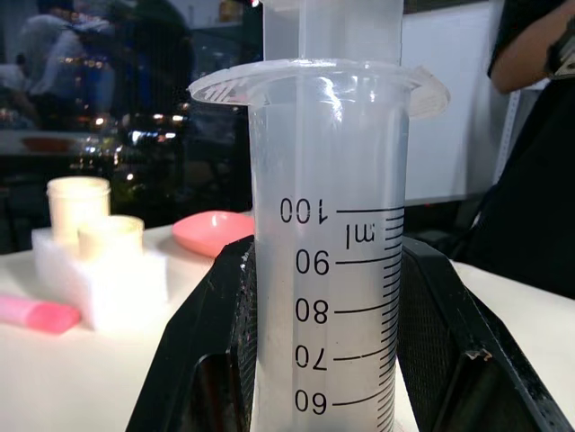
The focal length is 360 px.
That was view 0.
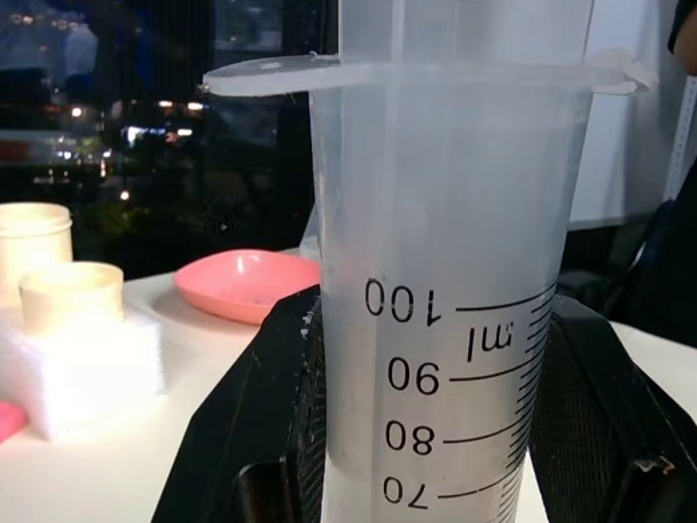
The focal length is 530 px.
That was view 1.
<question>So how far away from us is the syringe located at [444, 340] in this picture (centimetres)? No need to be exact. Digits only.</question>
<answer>7</answer>
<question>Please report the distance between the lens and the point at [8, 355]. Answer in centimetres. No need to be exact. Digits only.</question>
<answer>34</answer>
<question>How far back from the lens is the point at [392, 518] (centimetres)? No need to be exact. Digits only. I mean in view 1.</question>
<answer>8</answer>
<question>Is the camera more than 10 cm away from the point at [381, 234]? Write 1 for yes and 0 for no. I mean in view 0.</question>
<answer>0</answer>
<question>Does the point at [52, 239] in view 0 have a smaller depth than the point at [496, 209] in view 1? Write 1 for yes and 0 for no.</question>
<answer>0</answer>
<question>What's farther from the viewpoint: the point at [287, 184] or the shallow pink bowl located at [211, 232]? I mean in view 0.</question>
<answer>shallow pink bowl located at [211, 232]</answer>
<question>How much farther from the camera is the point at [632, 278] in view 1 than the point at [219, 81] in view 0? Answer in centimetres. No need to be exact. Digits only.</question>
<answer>72</answer>
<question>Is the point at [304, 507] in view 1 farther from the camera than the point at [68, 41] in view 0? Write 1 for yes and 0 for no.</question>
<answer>0</answer>
